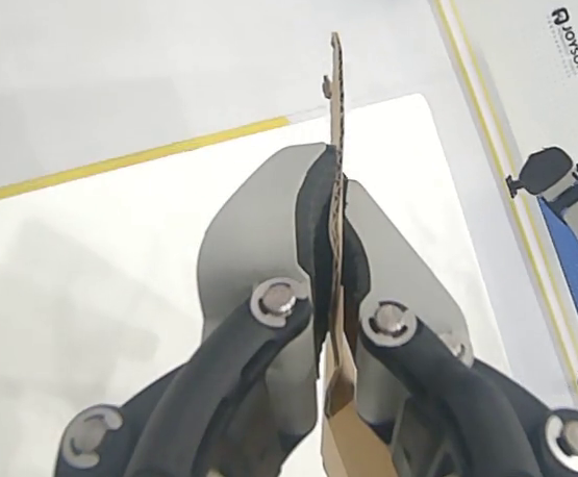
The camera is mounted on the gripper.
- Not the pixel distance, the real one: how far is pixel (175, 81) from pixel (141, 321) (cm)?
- 100.6 centimetres
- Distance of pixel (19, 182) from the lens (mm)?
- 902 millimetres
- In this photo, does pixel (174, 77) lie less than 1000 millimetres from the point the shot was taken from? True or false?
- false
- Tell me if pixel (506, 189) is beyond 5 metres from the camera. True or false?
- false
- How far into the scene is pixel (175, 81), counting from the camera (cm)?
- 122.1 centimetres
